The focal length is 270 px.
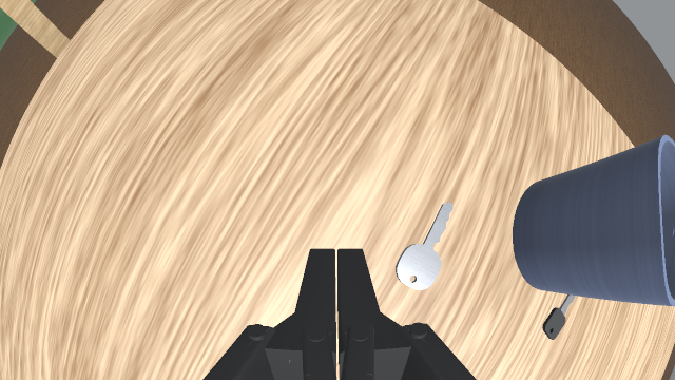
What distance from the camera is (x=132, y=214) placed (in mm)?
136

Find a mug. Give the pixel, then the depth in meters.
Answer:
(603, 228), 0.077 meters

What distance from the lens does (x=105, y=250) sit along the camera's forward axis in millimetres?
130

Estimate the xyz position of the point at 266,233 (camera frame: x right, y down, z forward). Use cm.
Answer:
(-3.8, 2.3, 14.0)

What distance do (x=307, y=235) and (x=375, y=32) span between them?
144 mm

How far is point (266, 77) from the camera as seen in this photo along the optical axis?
6.15 inches

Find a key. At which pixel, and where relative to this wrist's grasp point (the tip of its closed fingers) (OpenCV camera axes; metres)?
(423, 255), offset (0.047, 0.002, 0.032)

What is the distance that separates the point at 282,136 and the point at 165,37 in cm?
13.6

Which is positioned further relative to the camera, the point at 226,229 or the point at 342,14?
the point at 342,14

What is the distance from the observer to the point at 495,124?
0.529ft

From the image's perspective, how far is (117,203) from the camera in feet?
0.446

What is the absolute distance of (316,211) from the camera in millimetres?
143

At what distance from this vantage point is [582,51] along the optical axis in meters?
1.296

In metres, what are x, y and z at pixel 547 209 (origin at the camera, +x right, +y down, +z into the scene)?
(0.116, 0.011, 0.119)

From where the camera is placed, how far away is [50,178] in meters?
0.133

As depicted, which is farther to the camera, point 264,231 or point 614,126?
point 614,126

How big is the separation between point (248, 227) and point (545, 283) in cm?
17.7

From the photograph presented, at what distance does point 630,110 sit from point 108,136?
291.4 cm
